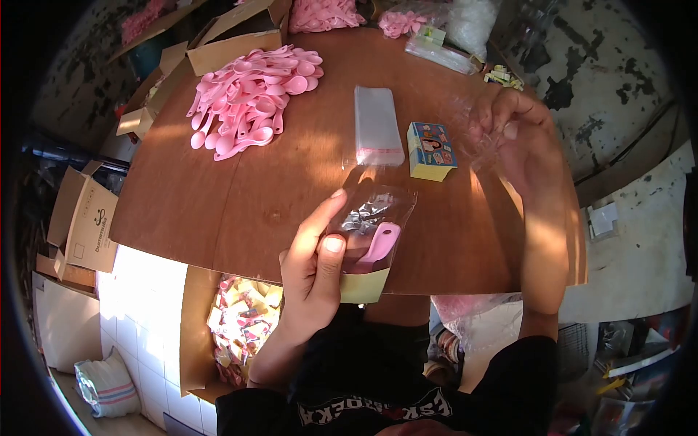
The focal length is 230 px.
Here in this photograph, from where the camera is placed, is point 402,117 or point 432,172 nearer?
point 432,172

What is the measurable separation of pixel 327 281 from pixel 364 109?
33.4 centimetres

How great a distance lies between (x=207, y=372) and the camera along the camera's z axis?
70.7cm

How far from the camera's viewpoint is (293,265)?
0.17m

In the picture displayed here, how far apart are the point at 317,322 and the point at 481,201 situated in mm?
346

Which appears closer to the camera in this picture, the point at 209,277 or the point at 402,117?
the point at 402,117

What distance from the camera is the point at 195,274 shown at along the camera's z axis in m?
0.71

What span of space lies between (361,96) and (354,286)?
35.6 centimetres

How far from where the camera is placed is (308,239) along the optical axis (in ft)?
0.55

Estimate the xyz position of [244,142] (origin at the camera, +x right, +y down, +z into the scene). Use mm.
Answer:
(-195, -140, 333)

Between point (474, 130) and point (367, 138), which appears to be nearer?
point (474, 130)

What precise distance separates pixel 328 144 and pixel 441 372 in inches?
47.10

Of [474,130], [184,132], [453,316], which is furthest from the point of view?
[453,316]

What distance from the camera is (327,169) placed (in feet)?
1.14

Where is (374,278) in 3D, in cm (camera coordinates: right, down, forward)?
(1.6, 5.6, 22.7)

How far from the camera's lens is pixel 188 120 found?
13.82 inches

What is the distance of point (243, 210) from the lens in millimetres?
308

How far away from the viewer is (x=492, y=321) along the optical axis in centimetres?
45.8

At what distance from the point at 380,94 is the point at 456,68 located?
32.4 centimetres

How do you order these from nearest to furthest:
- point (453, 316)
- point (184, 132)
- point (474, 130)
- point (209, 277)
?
point (474, 130) < point (184, 132) < point (453, 316) < point (209, 277)

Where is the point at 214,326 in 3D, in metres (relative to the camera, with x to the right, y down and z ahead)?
(-0.630, 0.448, 0.765)

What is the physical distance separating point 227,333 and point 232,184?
796 mm

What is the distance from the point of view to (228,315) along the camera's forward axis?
0.78 meters
